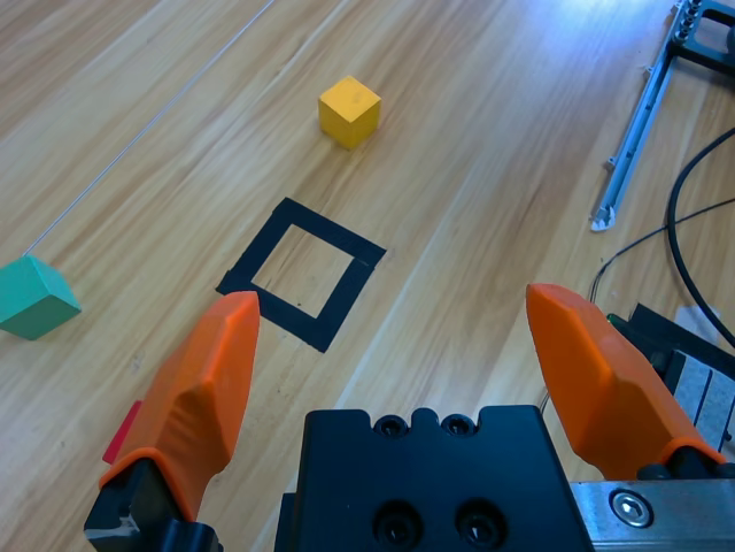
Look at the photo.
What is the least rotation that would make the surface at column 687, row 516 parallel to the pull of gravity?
about 52 deg
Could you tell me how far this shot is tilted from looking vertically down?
about 23 deg
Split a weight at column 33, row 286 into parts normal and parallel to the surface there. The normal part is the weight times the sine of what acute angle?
about 89 deg
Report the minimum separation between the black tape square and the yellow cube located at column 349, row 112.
about 68 mm
